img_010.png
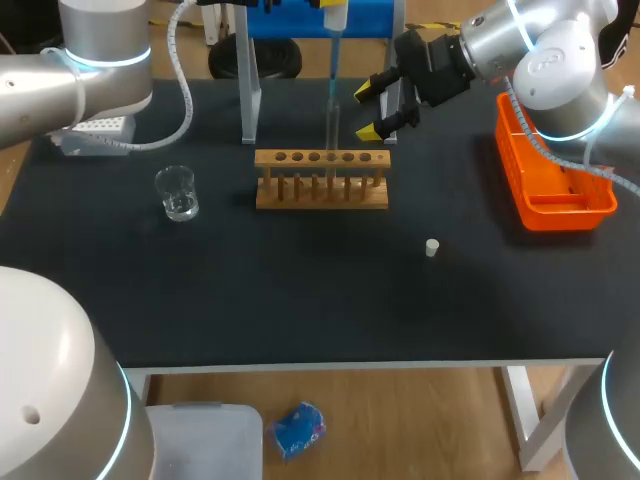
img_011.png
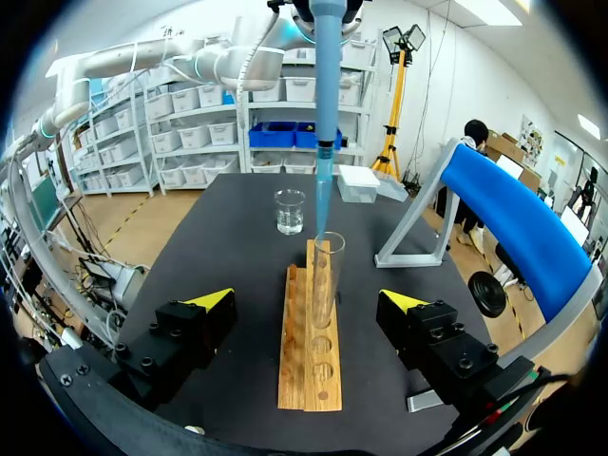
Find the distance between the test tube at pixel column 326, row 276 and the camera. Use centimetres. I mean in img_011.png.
The range from the camera to the test tube at pixel column 326, row 276 is 14.2 centimetres.
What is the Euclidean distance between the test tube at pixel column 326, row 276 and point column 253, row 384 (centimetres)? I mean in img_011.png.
Going straight from the test tube at pixel column 326, row 276 to point column 253, row 384 covers 20.5 centimetres.
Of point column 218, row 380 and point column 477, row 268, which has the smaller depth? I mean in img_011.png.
Measured from the camera, the closer of point column 218, row 380 and point column 477, row 268 is point column 218, row 380.
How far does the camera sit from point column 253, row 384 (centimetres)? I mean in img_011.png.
From where the picture was taken, point column 253, row 384 is about 19.5 centimetres away.
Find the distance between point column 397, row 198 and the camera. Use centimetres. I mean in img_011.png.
Point column 397, row 198 sits 57.1 centimetres from the camera.
